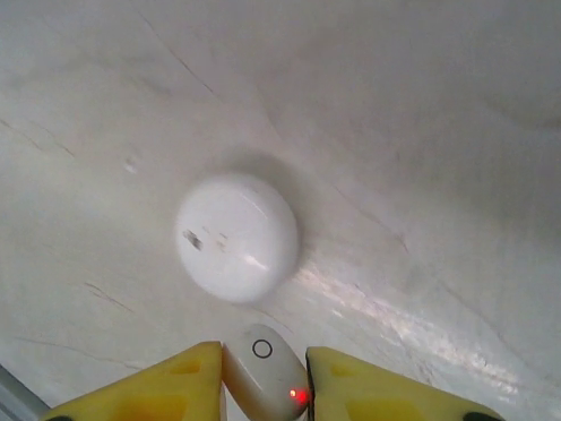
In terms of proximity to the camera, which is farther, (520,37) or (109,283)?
(109,283)

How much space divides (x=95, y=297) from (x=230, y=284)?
98 millimetres

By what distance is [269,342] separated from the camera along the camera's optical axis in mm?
93

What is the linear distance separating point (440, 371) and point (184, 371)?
0.360 ft

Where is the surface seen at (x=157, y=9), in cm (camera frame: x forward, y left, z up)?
(17.7, 5.0, 8.2)

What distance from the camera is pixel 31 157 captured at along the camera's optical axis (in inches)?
8.80

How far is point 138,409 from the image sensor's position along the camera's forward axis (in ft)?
0.228

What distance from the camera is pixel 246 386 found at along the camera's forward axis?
0.085 m

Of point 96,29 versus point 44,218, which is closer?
point 96,29

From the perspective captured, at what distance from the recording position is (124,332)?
0.217 m

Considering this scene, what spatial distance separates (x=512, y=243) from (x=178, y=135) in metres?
0.130

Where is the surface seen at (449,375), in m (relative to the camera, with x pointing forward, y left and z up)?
(0.156, -0.058, -0.057)

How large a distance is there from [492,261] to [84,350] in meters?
0.202

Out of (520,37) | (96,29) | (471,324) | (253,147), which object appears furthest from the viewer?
(96,29)

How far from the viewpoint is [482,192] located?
14.1cm

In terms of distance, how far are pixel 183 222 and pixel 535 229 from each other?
0.117m

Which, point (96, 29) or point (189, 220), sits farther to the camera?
point (96, 29)

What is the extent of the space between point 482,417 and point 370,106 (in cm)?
10.7

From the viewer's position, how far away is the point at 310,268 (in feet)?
0.558

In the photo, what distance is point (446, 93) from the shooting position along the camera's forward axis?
0.140m

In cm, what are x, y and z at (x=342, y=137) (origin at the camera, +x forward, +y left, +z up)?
(15.6, -2.1, 2.5)

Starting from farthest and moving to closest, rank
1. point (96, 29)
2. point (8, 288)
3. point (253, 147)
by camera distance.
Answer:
point (8, 288) > point (96, 29) > point (253, 147)

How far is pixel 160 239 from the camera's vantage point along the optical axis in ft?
0.649
